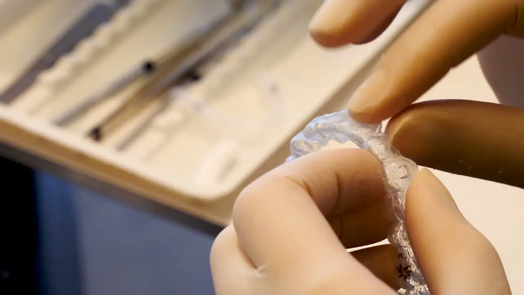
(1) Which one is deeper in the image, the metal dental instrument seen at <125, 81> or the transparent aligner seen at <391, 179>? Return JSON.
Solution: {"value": "metal dental instrument"}
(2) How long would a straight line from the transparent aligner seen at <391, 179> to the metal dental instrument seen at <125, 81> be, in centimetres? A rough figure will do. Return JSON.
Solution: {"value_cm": 23}
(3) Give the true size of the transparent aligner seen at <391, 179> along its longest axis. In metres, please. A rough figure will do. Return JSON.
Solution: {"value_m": 0.06}
